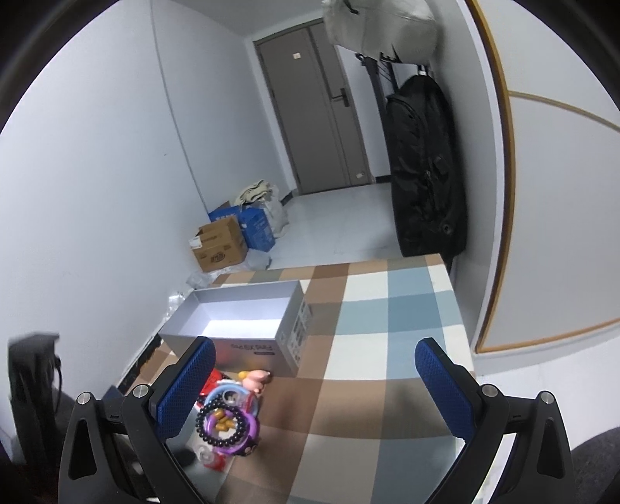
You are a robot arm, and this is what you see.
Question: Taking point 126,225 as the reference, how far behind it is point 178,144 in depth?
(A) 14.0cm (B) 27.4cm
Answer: B

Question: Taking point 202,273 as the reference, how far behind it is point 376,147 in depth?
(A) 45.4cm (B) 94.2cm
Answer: B

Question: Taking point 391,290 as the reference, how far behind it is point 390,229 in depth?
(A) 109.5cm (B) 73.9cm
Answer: A

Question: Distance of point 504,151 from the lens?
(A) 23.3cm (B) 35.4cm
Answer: A

